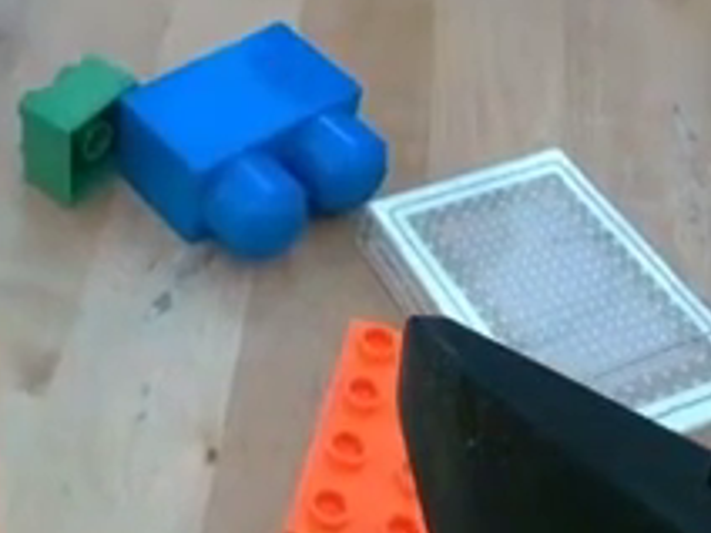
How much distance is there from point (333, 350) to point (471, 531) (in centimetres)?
20.9

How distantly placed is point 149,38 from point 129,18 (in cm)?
1.4

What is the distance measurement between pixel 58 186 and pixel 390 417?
120 mm

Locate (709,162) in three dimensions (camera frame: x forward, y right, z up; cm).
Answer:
(38.0, 10.9, 3.4)

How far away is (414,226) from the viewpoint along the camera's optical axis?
1.031 ft

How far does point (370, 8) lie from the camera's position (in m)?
0.409

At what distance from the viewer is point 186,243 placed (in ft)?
1.050

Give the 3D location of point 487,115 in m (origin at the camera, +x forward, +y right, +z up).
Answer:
(0.379, 0.042, 0.051)

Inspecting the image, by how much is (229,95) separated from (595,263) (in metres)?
0.110

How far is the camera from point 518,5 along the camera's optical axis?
0.423 m

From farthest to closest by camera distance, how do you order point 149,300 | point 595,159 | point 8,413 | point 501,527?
point 595,159
point 149,300
point 8,413
point 501,527

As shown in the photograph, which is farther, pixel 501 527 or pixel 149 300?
pixel 149 300

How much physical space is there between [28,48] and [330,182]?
126 millimetres

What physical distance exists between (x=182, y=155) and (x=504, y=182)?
9.5cm

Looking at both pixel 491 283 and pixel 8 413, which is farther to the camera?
pixel 491 283

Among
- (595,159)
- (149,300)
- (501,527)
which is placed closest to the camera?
(501,527)

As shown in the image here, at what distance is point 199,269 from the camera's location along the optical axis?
31.5 cm

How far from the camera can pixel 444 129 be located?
0.372 metres

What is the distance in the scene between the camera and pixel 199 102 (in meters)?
0.314

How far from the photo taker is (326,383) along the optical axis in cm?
29.8

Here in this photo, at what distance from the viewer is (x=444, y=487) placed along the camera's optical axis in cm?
10.1

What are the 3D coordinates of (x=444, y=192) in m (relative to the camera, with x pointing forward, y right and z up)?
(0.325, 0.024, 0.022)
